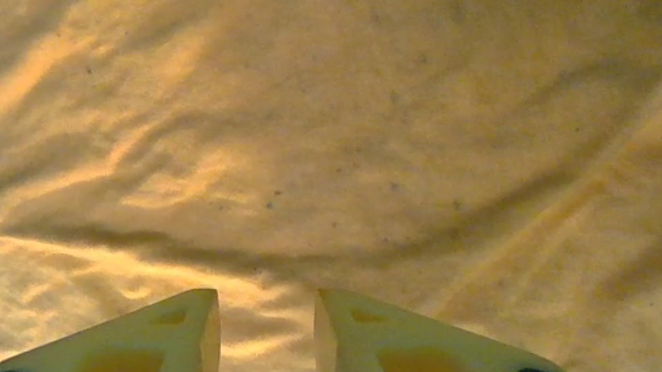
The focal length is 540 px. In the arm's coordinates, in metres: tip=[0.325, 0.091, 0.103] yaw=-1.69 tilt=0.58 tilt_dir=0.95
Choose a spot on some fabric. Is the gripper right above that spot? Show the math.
Fabric: at (266, 44)
Spot straight below the gripper: (407, 177)
Offset right in the picture ≈ -0.051 m
Offset up in the picture ≈ 0.041 m
Picture right, in the arm's axes = (cos(yaw), sin(yaw)) = (cos(-1.69), sin(-1.69)) = (-0.119, -0.993)
Picture up, in the arm's axes = (-sin(yaw), cos(yaw)) = (0.993, -0.119)
Move = offset right * picture right + offset up * picture up = -0.051 * (-0.119, -0.993) + 0.041 * (0.993, -0.119) = (0.047, 0.046) m
Goal = tip + move = (0.325, 0.091) + (0.047, 0.046) = (0.372, 0.137) m
Length of the move = sqrt(0.047^2 + 0.046^2) = 0.066 m
Lined up (within 0.02 m)? 0.066 >= 0.02, so no
